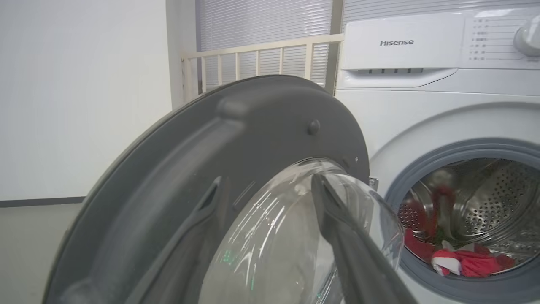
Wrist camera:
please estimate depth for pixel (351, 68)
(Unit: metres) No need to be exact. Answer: approximately 0.41 metres
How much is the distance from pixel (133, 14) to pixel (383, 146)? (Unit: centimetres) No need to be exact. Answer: approximately 157 centimetres
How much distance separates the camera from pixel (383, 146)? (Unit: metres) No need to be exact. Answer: approximately 0.41 metres
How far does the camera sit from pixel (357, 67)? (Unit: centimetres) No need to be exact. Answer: approximately 40 centimetres
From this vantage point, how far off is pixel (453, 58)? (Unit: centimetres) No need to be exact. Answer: approximately 32 centimetres
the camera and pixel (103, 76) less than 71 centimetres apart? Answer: no
